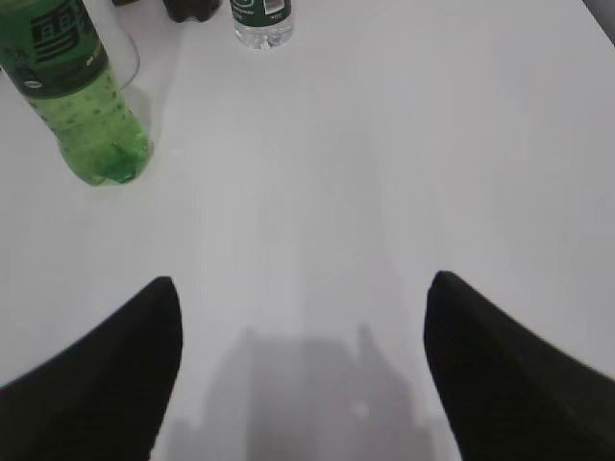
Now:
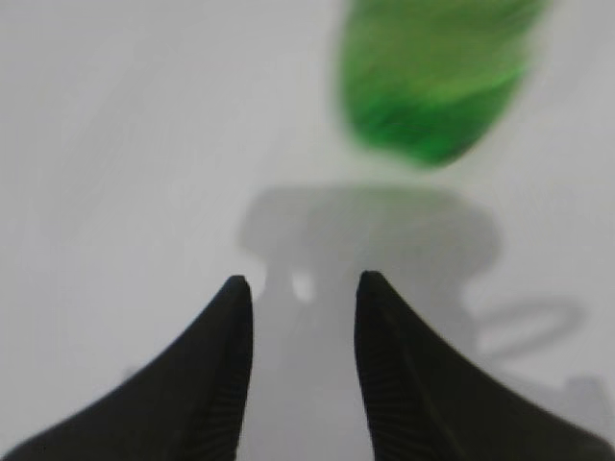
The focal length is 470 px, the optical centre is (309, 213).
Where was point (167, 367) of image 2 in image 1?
on the gripper
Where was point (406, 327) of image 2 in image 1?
on the gripper
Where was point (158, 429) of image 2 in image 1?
on the gripper
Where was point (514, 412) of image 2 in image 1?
on the gripper
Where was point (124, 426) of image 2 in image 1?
on the gripper
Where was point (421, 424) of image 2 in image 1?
on the gripper
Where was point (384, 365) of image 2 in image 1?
on the gripper
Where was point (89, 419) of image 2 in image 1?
on the gripper
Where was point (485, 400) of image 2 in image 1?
on the gripper
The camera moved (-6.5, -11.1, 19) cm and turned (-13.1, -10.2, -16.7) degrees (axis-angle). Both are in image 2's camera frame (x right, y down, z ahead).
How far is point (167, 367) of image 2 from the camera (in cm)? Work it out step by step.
Same point in image 1: it moves with the camera, so can't triangulate
Depth by eye ≈ 7.9 cm
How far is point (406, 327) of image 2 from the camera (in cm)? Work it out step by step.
Same point in image 1: it moves with the camera, so can't triangulate
Depth by eye ≈ 9.1 cm
